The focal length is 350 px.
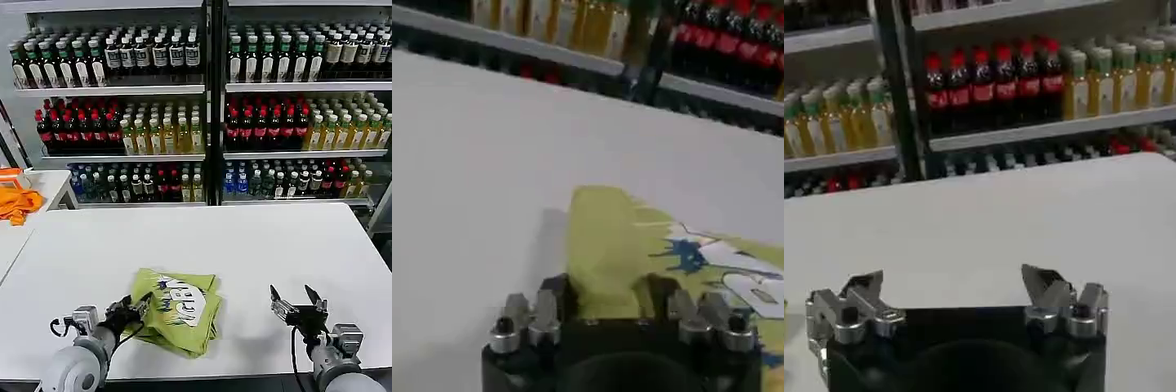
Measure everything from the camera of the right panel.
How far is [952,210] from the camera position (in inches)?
20.80

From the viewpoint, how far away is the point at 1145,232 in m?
0.43

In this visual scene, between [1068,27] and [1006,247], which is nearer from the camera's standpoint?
[1006,247]

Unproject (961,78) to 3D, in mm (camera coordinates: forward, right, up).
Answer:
(1064, -58, 352)

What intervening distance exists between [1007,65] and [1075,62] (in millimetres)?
197

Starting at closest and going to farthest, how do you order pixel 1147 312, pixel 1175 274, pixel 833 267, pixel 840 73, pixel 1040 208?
pixel 1147 312 → pixel 1175 274 → pixel 833 267 → pixel 1040 208 → pixel 840 73

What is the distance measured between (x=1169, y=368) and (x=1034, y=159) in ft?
3.44

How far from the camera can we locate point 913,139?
1018mm

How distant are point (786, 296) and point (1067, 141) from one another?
45.80 inches

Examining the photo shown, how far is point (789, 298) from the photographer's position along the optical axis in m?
0.37

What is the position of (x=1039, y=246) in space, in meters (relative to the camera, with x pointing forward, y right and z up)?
(0.422, 0.068, -0.059)

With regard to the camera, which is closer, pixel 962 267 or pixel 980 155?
pixel 962 267

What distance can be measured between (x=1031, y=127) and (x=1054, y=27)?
1.479ft

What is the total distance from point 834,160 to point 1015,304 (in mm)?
927

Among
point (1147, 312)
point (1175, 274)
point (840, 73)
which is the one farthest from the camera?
point (840, 73)

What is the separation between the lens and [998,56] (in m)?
1.06

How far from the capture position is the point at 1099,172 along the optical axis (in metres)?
0.60

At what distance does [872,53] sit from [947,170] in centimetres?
50.9

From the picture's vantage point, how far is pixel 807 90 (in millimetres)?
1184

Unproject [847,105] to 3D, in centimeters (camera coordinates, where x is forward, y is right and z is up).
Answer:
(109.8, -42.5, 28.8)

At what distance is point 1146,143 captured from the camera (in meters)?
1.19

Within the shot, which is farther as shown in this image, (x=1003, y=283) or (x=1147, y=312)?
(x=1003, y=283)

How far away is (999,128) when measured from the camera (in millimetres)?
1107
